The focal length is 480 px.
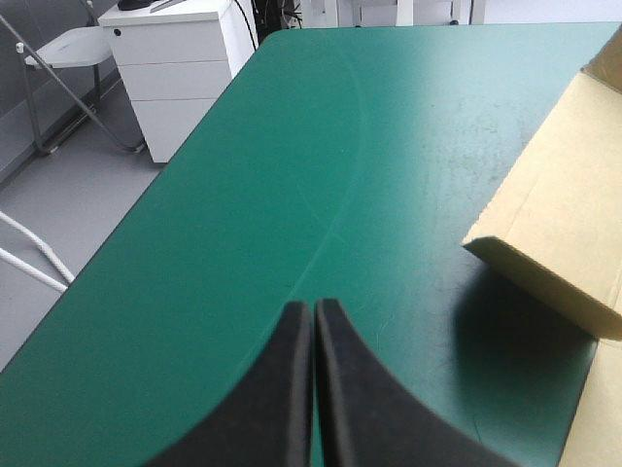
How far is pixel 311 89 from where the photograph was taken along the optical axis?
60.4 centimetres

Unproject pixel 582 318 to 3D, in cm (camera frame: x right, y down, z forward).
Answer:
(16.7, 6.6, 29.6)

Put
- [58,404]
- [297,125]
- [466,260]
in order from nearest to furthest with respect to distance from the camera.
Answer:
[58,404] → [466,260] → [297,125]

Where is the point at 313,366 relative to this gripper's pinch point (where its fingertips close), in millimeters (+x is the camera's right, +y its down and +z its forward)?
(0, 1, -20)

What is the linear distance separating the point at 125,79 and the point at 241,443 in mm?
1896

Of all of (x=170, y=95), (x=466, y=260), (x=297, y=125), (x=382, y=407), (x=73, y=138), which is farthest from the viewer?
(x=73, y=138)

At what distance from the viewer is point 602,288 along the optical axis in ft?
0.860

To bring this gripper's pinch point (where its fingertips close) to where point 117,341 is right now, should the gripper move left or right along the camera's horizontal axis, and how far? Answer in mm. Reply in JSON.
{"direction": "left", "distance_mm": 136}

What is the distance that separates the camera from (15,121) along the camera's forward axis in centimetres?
230.8

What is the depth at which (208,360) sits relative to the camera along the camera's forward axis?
1.056 ft

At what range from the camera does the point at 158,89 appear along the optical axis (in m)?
1.768

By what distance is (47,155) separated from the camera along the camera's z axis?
7.231ft

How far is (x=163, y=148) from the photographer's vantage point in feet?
6.396

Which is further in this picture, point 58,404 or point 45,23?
point 45,23

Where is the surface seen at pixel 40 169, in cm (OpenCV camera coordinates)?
(-116.5, -17.4, 211.6)

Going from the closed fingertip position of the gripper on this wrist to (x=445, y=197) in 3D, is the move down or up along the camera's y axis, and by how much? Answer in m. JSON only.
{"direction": "up", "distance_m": 0.042}

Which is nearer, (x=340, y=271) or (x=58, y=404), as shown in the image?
(x=58, y=404)

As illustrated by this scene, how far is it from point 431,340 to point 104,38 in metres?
2.175

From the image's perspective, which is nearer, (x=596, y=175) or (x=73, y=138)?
(x=596, y=175)

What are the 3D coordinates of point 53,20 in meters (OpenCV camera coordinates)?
(-1.288, -0.959, 2.467)

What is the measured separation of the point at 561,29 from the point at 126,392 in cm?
67.4

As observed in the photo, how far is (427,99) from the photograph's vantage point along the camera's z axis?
55.1cm

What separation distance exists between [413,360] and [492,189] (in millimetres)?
187

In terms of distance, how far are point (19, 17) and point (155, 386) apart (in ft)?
8.435

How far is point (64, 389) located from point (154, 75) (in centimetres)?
158.8

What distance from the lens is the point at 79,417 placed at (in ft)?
0.991

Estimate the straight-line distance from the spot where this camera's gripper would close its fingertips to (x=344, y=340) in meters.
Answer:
0.027
